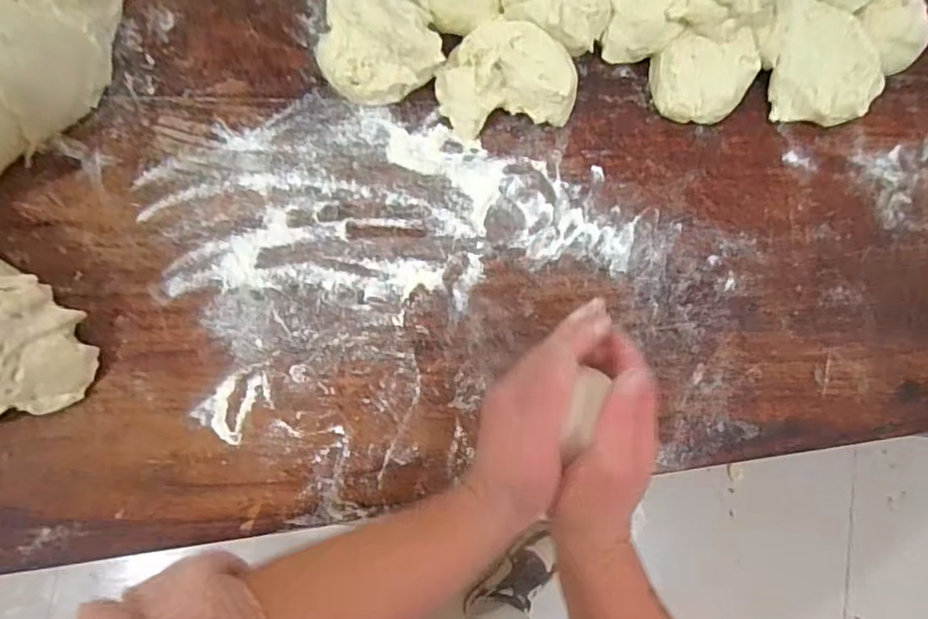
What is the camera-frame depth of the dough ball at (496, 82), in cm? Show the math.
Opposite edges: (435, 80), (578, 80)
Real size parallel to the image plane ≈ 9.9 cm
Apparent size = 578 - 435 = 143 px
Focal length ≈ 580 px
Depth = focal length * real size / apparent size = 580 * 9.9 / 143 = 40.2 cm
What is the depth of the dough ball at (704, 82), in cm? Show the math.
Opposite edges: (648, 71), (760, 71)
Real size parallel to the image plane ≈ 8.2 cm
Apparent size = 760 - 648 = 112 px
Depth = focal length * real size / apparent size = 580 * 8.2 / 112 = 42.5 cm
